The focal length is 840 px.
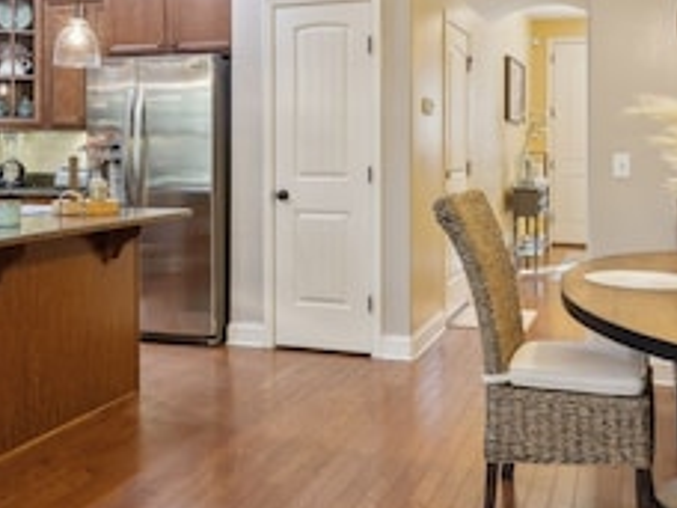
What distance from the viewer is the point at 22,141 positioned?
20.5 ft

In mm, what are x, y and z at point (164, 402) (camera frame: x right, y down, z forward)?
(-800, 662, 3953)

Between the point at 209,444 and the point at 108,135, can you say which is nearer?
the point at 209,444

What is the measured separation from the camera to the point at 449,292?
5.92 m

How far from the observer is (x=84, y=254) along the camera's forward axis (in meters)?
3.63

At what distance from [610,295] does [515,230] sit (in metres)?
5.73

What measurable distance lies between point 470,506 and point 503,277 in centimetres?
75

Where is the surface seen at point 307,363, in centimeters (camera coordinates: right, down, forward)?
(-17, 57, 466)

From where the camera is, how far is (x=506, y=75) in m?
7.67

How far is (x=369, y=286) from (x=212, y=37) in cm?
177

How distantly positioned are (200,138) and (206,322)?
3.58 ft

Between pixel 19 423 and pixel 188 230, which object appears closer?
pixel 19 423

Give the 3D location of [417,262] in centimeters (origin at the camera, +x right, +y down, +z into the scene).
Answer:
(44, 3, 479)

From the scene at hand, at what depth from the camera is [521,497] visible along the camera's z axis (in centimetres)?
296

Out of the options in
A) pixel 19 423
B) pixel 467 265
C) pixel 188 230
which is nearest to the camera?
pixel 467 265

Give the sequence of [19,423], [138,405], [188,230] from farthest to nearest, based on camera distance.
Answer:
[188,230]
[138,405]
[19,423]

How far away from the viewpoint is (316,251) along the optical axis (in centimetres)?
487

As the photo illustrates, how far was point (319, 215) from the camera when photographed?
190 inches

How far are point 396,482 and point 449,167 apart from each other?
9.64 ft

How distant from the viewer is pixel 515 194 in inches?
301

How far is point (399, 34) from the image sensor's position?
14.9 feet

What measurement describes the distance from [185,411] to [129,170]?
181 cm
